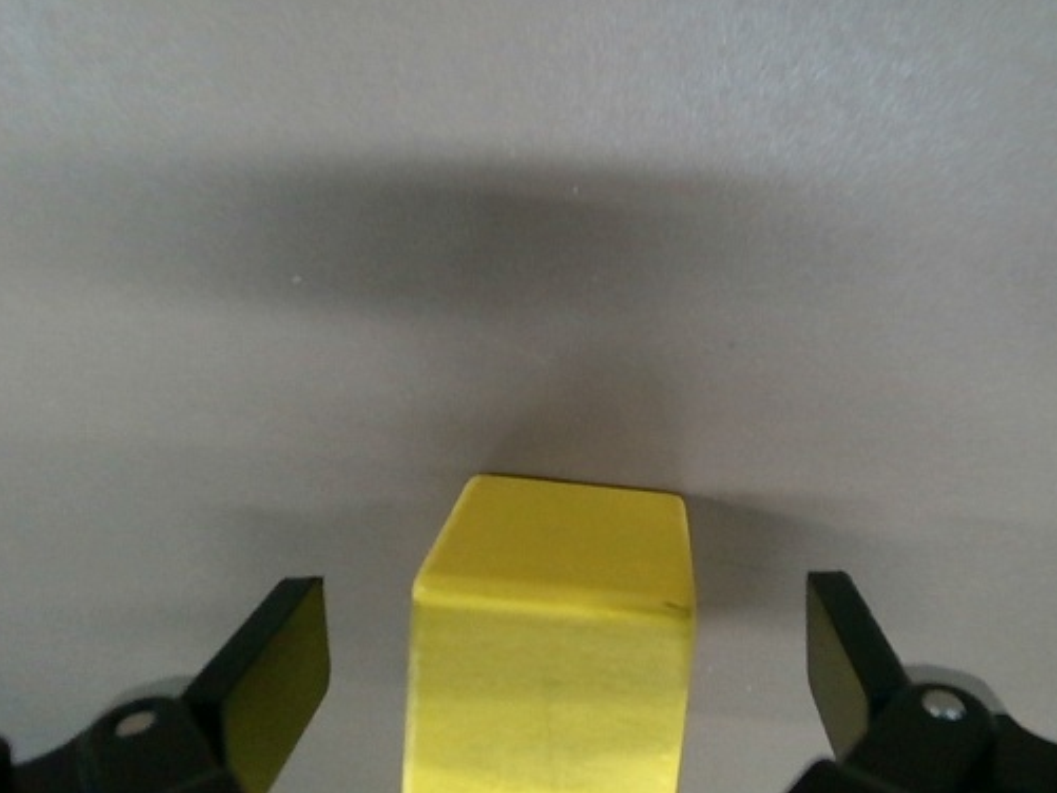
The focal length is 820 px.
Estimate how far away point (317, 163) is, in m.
0.175
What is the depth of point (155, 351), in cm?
18.3
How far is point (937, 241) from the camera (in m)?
0.173
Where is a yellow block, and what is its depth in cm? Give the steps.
Location: (553, 627)
Edges: (411, 633), (691, 648)
Apparent span = √((691 - 411)² + (648 - 633)²) = 280 px
Real span ≈ 4.8 cm
Depth = focal length × real span / apparent span = 820 × 4.8 / 280 = 14.1 cm
